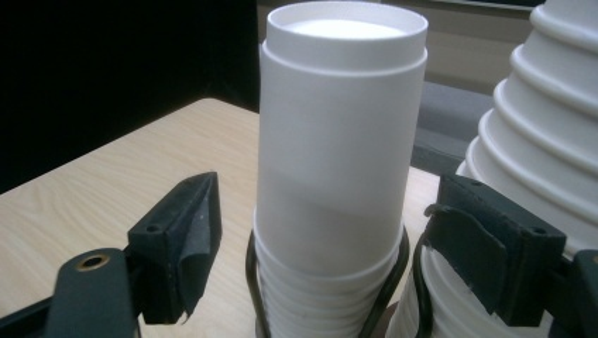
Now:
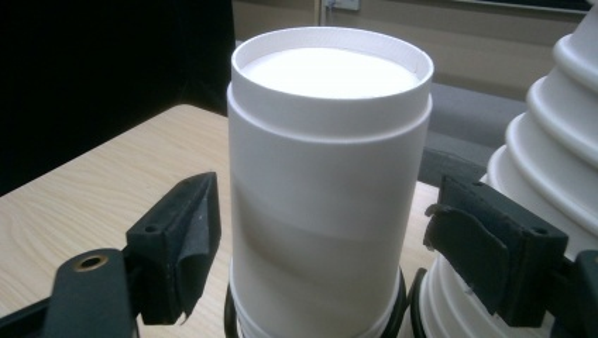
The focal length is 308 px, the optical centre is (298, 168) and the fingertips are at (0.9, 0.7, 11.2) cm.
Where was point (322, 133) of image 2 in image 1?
[338, 67]
